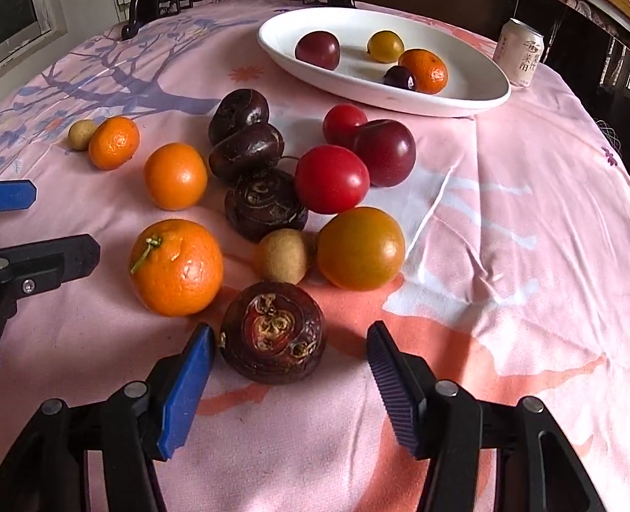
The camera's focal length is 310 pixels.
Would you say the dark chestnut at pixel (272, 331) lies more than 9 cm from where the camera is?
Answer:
yes
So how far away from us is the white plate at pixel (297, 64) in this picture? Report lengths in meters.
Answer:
0.199 m
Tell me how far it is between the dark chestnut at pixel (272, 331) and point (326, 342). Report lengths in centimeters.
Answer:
2.8 cm
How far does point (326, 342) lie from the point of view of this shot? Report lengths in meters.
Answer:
0.127 m
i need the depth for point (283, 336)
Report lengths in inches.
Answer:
4.3 in
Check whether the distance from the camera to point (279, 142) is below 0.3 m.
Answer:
yes
